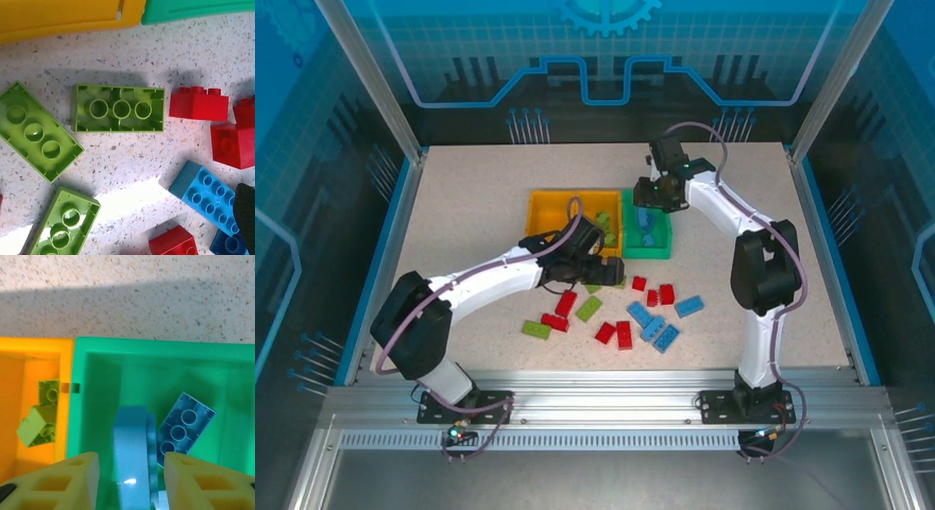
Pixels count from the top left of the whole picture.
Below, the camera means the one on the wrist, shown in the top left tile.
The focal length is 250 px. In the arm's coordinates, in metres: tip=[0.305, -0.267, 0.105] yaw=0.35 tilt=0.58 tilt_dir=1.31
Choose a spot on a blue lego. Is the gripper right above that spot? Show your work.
Blue lego: at (208, 194)
Where the gripper would land: (76, 157)
Gap right in the picture: about 0.106 m
Gap up in the picture: about -0.036 m
Picture right, in the arm's axes = (cos(yaw), sin(yaw)) = (cos(0.35), sin(0.35)) = (0.939, 0.343)
Picture up, in the arm's axes = (-sin(yaw), cos(yaw)) = (-0.343, 0.939)
Move = gap right * picture right + gap up * picture up = 0.106 * (0.939, 0.343) + (-0.036) * (-0.343, 0.939) = (0.112, 0.003) m
Goal = tip + move = (0.305, -0.267) + (0.112, 0.003) = (0.417, -0.264) m
Length of the move = sqrt(0.112^2 + 0.003^2) = 0.112 m
Lined up (within 0.02 m)? 0.112 >= 0.02, so no
